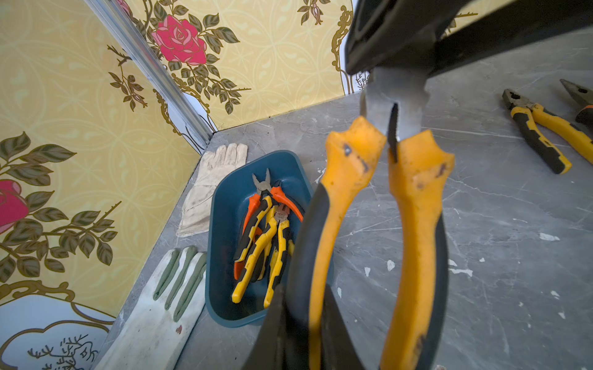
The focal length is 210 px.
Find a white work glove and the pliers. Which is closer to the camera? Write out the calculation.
White work glove: pixel (217, 165), depth ~ 53.4 cm
Pliers: pixel (528, 112), depth ~ 31.5 cm
Depths: 31.5 < 53.4
Closer to the camera: pliers
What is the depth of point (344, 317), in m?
0.24
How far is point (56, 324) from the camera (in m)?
0.34
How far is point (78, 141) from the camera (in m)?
0.40
